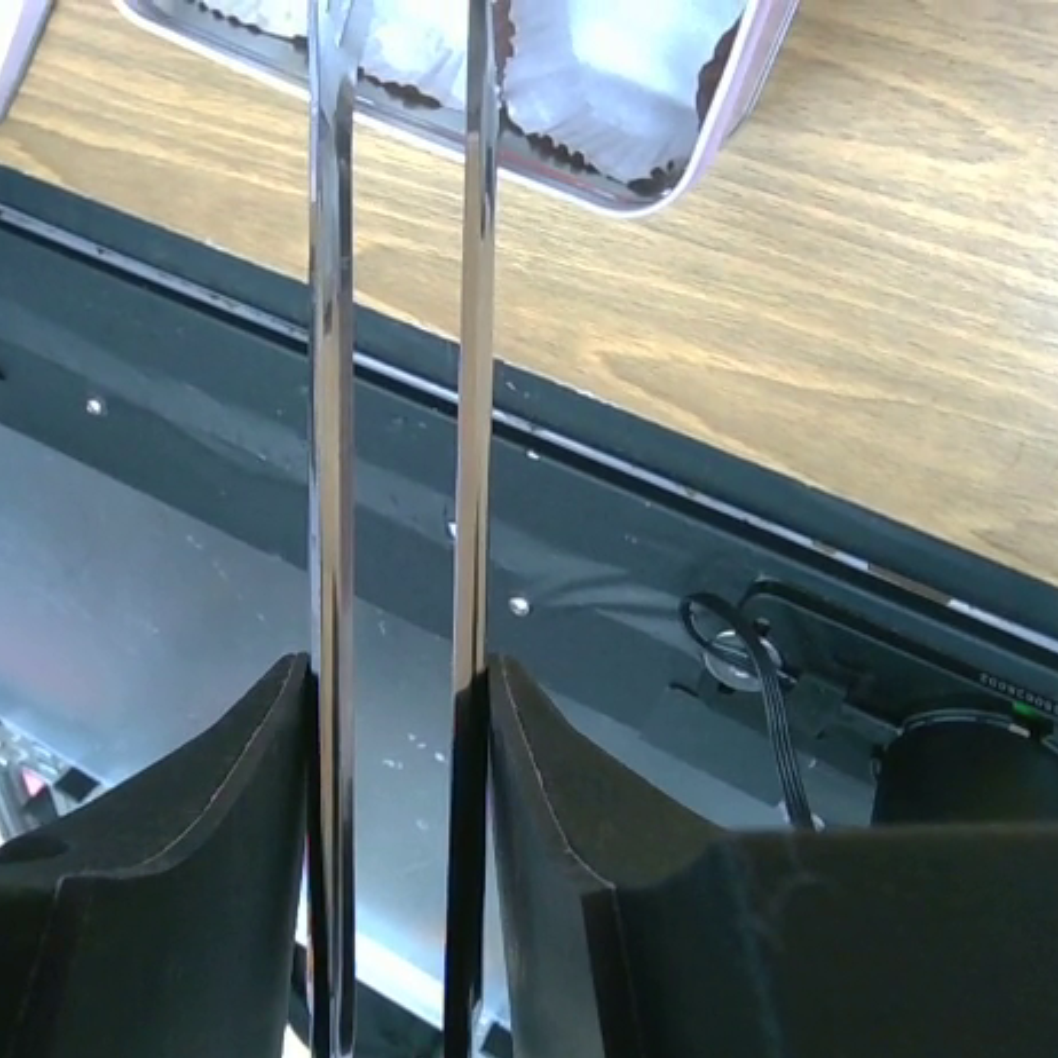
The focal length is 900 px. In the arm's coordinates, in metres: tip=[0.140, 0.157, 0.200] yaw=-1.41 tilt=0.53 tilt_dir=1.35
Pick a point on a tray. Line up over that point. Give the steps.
Tray: pixel (729, 81)
Where the gripper would land: (707, 277)
Gap right in the picture ≈ 0.009 m
Gap up in the picture ≈ 0.066 m
Picture right, in the arm's axes = (cos(yaw), sin(yaw)) = (cos(-1.41), sin(-1.41)) = (0.160, -0.987)
Picture up, in the arm's axes = (-sin(yaw), cos(yaw)) = (0.987, 0.160)
Move = gap right × picture right + gap up × picture up = 0.009 × (0.160, -0.987) + 0.066 × (0.987, 0.160) = (0.067, 0.002) m
New position = tip + move = (0.140, 0.157) + (0.067, 0.002) = (0.207, 0.159) m
Length of the move = √(0.067² + 0.002²) = 0.067 m
Lined up already (within 0.02 m)? 0.067 ≥ 0.02, so no
